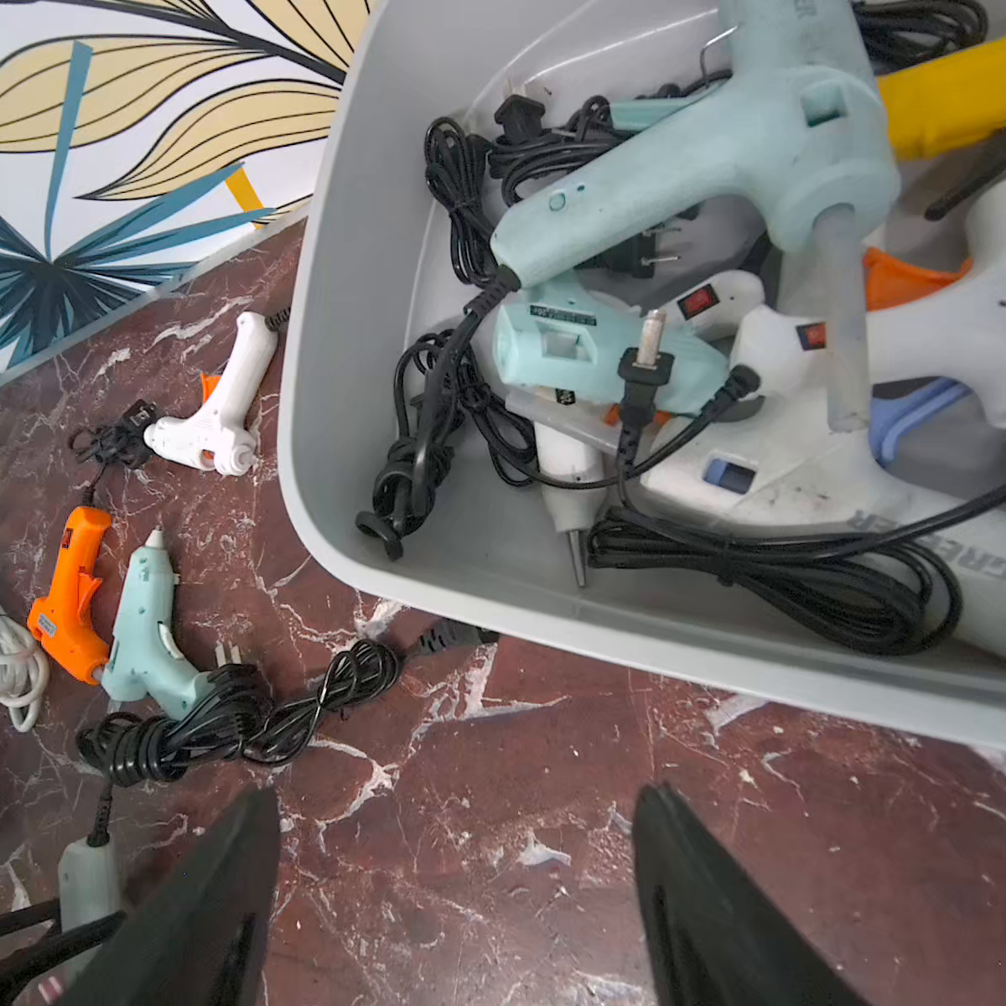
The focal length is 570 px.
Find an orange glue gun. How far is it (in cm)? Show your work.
Pixel: (59, 616)
Opposite edges: (67, 672), (70, 515)
Apparent size = √((70 - 67)² + (672 - 515)²) = 157 px
Physical size ≈ 11.6 cm
Distance = focal length · physical size / apparent size = 570 · 11.6 / 157 = 42.1 cm
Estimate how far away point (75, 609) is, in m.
0.448
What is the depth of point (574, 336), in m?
0.234
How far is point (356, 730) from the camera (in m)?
0.324
